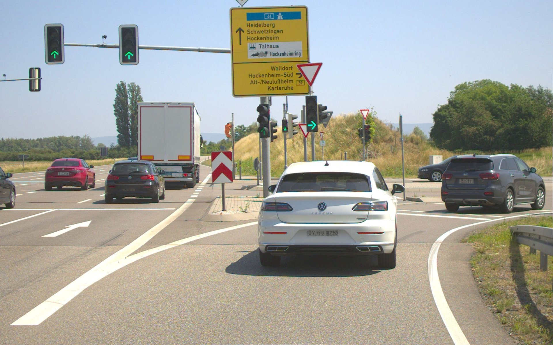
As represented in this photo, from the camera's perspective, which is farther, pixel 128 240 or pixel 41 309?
pixel 128 240

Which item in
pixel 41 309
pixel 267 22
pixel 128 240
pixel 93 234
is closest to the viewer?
pixel 41 309

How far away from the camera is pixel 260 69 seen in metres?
33.3

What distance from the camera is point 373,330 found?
8.78 m

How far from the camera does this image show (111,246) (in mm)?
16717

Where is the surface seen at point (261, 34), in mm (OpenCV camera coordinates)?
(-462, -4501, 33302)

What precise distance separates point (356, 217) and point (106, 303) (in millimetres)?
3375

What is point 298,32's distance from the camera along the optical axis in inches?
1313

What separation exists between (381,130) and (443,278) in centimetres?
6555

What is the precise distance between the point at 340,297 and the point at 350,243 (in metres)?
1.25

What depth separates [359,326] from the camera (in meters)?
8.88

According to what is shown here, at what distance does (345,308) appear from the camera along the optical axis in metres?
10.0

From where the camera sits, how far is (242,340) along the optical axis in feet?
26.8

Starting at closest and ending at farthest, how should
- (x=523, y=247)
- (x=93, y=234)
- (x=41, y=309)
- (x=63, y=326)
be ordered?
(x=63, y=326), (x=41, y=309), (x=523, y=247), (x=93, y=234)

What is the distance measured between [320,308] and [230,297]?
1133 mm

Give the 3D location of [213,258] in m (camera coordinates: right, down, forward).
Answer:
(-0.90, 1.31, 14.57)

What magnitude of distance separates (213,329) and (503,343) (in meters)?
2.49

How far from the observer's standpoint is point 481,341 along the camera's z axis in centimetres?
822

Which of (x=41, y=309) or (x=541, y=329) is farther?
(x=41, y=309)

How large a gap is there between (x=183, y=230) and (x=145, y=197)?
40.2 ft

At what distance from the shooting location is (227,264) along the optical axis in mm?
13710

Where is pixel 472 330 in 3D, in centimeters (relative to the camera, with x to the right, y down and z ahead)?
(173, 141, 865)

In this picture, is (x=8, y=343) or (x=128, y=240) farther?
(x=128, y=240)
